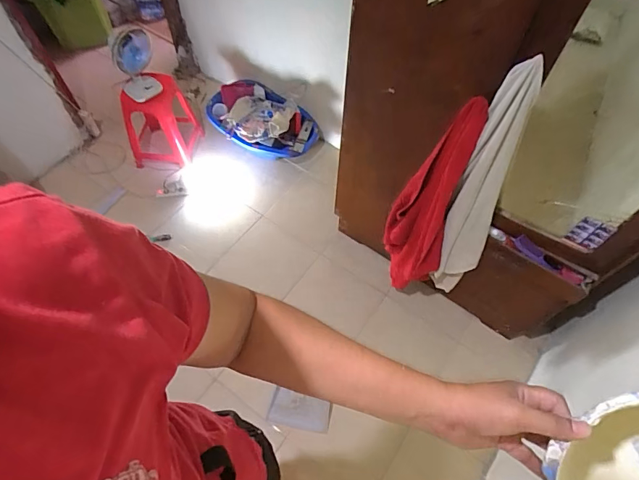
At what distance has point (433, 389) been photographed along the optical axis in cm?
41.5

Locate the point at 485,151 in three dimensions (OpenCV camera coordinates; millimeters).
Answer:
(465, -248, 1158)

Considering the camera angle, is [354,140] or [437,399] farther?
[354,140]

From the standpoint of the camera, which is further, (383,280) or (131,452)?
(383,280)

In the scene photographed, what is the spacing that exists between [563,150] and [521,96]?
0.749 meters

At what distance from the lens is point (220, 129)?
2628 millimetres

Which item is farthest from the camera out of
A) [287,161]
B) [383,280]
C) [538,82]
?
[287,161]

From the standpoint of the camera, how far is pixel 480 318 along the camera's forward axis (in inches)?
75.71

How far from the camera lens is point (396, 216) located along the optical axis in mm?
1545

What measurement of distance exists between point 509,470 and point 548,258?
75.8cm

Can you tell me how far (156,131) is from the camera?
266.3 centimetres

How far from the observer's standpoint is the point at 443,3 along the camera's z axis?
1.057 m

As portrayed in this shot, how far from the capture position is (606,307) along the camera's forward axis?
5.106ft

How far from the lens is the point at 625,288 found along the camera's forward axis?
148.7 cm

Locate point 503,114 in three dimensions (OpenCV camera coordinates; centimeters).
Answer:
(48.2, -32.8, 108.1)

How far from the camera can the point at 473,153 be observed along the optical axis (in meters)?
1.197

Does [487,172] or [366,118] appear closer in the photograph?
[487,172]

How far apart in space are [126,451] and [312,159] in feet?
7.245

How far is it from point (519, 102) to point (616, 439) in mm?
805

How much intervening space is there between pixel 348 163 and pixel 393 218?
0.385 metres

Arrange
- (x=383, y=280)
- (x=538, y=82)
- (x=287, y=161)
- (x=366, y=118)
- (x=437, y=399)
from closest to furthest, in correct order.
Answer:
(x=437, y=399)
(x=538, y=82)
(x=366, y=118)
(x=383, y=280)
(x=287, y=161)

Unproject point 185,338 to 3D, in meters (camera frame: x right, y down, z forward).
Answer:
(-0.095, 0.070, 0.294)

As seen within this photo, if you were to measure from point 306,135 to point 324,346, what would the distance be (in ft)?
6.606
